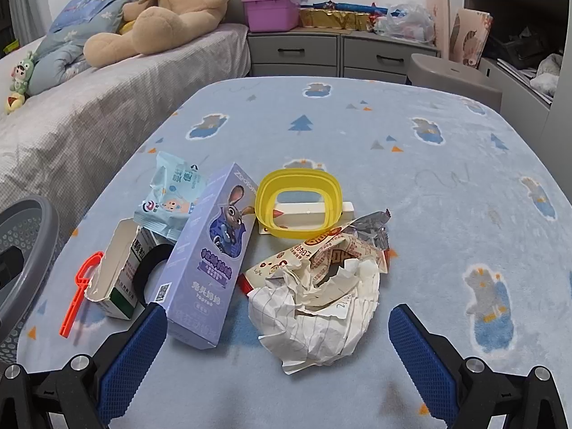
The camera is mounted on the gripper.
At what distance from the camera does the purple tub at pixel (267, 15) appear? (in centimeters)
103.0 centimeters
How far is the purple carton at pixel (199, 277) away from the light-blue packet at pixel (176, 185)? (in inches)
4.3 inches
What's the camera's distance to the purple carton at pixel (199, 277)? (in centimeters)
17.3 centimeters
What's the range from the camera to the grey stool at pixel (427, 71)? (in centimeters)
57.6 centimeters
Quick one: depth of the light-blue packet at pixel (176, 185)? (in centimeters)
24.3 centimeters
